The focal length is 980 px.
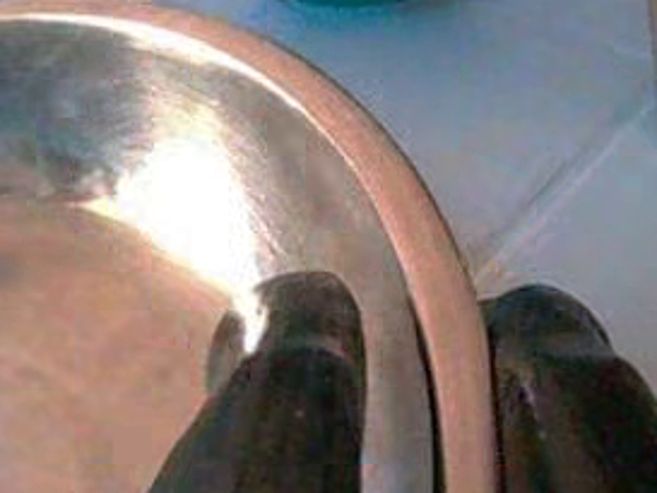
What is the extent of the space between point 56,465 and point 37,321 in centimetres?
2.6

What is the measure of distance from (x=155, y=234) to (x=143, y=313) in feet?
0.041

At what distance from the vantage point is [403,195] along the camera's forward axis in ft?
0.339

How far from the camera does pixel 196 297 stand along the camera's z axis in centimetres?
14.8

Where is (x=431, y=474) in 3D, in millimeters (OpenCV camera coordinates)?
(9, 19, 82)

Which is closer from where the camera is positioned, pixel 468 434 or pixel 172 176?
pixel 468 434

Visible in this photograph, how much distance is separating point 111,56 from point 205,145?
0.019 m

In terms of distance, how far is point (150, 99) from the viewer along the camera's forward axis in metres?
0.139

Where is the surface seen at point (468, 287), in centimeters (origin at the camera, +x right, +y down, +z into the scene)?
(1.3, 0.4, 9.4)

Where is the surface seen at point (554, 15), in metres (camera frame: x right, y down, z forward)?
(0.057, -0.058, 0.250)

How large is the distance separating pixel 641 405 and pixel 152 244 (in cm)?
9.4

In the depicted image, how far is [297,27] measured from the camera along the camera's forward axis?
25.8 cm

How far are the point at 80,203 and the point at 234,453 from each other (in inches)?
3.75

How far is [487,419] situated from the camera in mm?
82

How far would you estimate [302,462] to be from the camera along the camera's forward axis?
0.229 feet

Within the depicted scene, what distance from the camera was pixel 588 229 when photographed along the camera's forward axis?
0.180m

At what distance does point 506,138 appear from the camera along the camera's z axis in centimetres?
20.6

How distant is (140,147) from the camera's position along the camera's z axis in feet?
0.476

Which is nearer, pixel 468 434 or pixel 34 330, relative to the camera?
pixel 468 434
